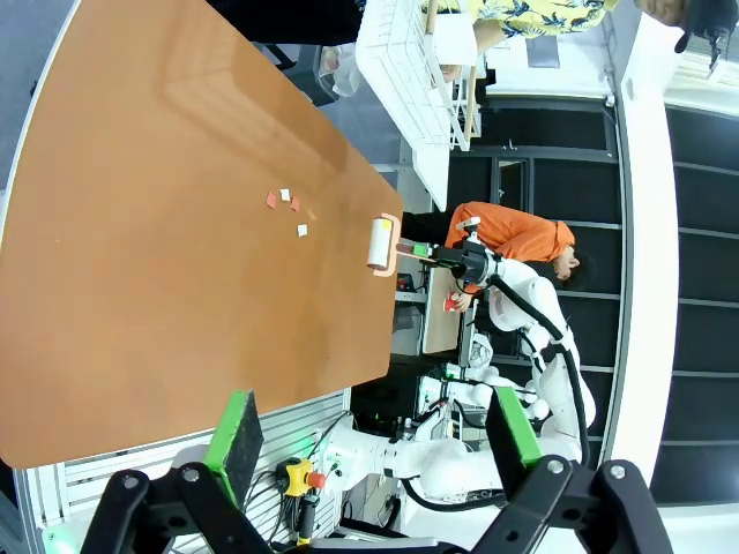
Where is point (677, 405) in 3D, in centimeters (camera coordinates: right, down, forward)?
(251.6, 100.1, 266.0)

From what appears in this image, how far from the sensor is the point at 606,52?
3045 mm

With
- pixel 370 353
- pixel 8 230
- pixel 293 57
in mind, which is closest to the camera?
pixel 8 230

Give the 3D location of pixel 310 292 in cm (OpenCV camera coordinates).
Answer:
(-11.6, 1.8, 81.4)

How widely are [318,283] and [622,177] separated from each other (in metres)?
3.262

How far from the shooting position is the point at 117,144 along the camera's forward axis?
1.220ft

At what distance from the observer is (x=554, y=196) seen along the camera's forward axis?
3221mm

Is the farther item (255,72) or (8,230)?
(255,72)

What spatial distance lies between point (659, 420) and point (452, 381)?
2285 millimetres

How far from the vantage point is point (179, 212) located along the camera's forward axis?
18.68 inches

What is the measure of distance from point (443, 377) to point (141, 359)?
57.56 inches

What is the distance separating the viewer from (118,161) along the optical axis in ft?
1.232

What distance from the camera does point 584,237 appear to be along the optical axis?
10.233 ft

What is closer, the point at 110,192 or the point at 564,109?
the point at 110,192

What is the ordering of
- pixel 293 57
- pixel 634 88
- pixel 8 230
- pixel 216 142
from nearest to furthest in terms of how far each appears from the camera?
pixel 8 230 → pixel 216 142 → pixel 293 57 → pixel 634 88

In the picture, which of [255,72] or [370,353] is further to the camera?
[370,353]

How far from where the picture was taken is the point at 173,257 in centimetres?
47.1

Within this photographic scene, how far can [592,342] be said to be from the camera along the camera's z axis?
3044 mm

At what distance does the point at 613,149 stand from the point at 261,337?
140.01 inches

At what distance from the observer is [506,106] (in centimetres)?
339.3

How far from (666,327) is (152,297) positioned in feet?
11.430

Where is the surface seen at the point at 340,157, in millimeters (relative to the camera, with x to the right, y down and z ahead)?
(-65, -281, 908)

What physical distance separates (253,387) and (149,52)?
50.9cm
